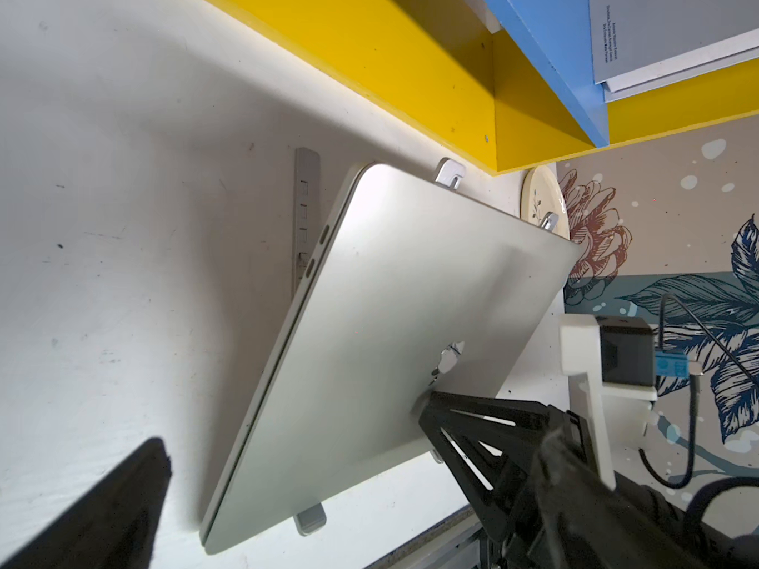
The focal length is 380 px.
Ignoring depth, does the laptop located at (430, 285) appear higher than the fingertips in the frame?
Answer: yes
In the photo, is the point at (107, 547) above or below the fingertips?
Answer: below
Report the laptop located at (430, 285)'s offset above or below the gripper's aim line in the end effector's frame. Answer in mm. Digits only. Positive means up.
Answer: -26
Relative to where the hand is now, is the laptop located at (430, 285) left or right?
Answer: right
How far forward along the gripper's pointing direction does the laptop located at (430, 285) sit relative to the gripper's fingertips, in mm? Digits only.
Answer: 115
